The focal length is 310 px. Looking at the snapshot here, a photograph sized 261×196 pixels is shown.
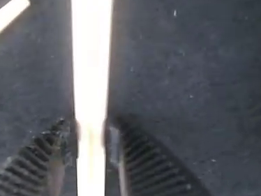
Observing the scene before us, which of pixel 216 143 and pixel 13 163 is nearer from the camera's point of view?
pixel 13 163

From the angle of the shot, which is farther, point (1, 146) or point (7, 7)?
point (1, 146)

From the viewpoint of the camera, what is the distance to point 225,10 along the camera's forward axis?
0.103 m

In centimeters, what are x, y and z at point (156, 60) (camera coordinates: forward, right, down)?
(11.2, 0.9, -1.3)

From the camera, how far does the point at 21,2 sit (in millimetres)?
101

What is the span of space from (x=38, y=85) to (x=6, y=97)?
0.043 feet

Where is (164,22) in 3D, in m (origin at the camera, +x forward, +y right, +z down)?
(0.105, 0.011, -0.025)

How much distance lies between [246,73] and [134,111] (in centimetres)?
4.3

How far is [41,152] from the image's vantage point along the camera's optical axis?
10.5 centimetres

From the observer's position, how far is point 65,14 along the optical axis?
10.3 centimetres

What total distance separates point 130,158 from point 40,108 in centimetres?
4.1

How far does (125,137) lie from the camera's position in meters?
0.115

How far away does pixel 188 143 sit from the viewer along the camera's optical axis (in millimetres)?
129

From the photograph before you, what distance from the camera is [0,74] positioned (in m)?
0.113

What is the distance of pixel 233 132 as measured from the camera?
12.8 centimetres

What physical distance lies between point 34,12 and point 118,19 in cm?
2.9
